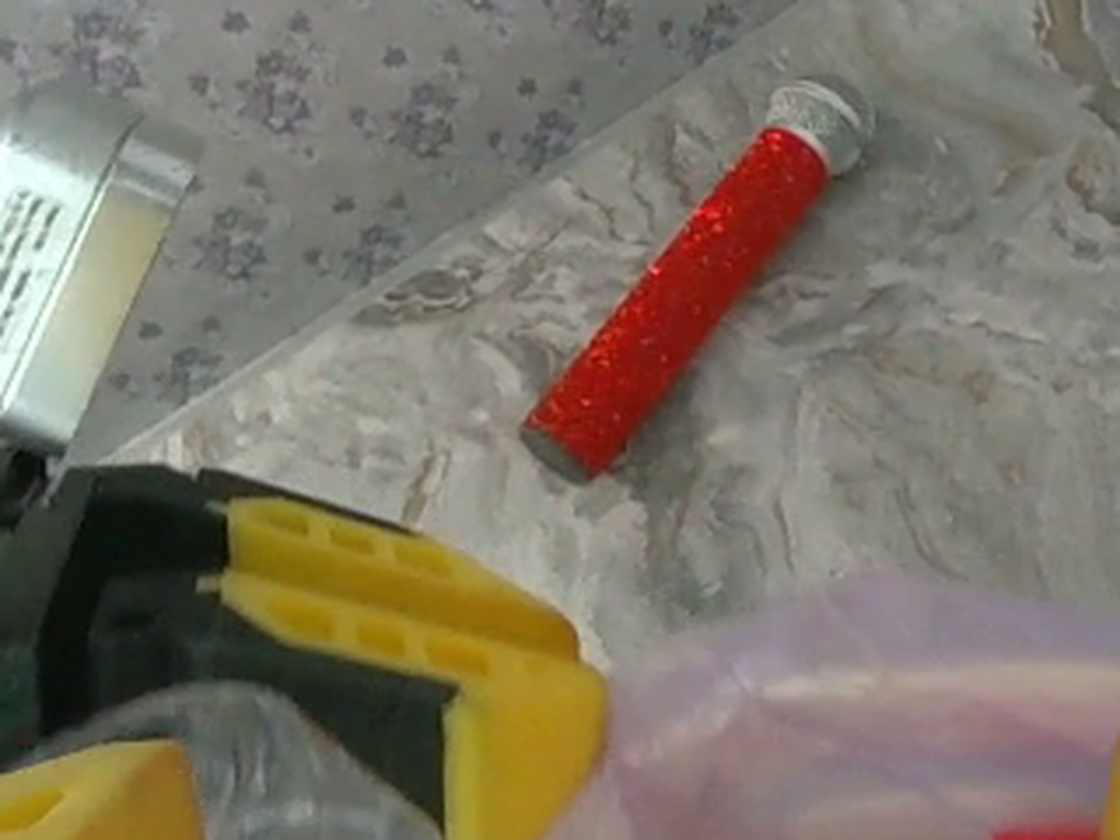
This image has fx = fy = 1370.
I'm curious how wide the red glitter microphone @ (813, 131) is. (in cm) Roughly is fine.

approximately 4 centimetres

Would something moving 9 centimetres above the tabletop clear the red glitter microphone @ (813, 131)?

yes

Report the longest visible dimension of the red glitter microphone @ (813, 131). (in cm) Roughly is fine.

approximately 22 centimetres

